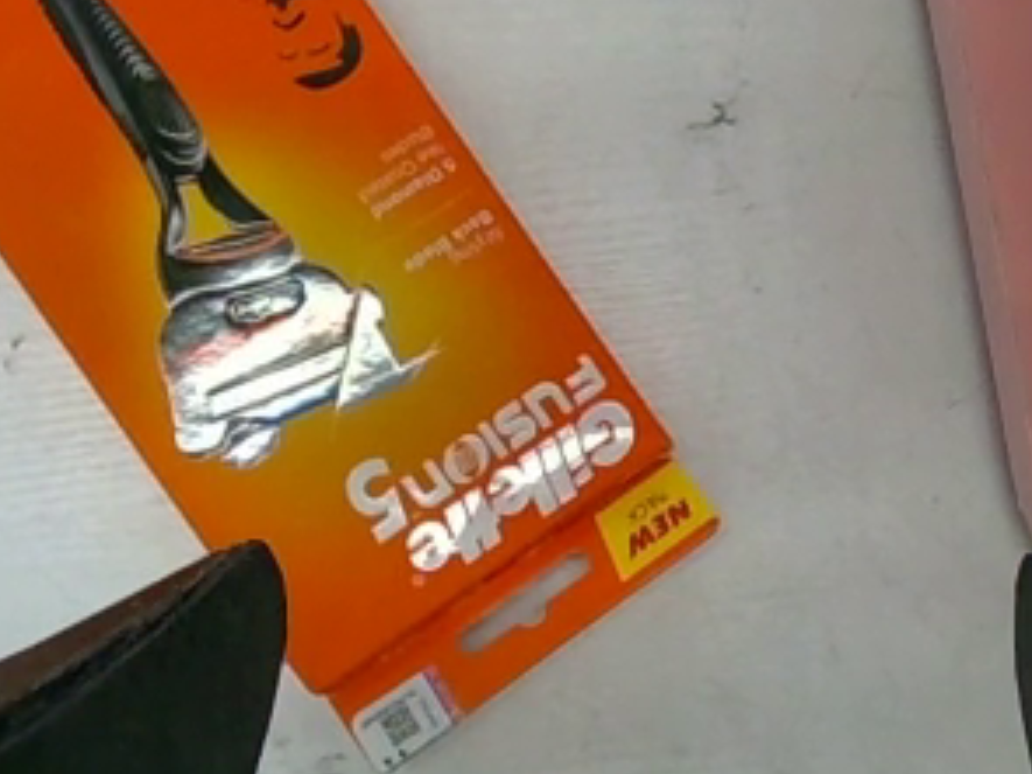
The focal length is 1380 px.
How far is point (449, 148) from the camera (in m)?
0.318
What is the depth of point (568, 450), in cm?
31.7
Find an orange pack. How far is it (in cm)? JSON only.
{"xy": [204, 155], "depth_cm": 30.8}
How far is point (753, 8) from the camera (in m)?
0.356
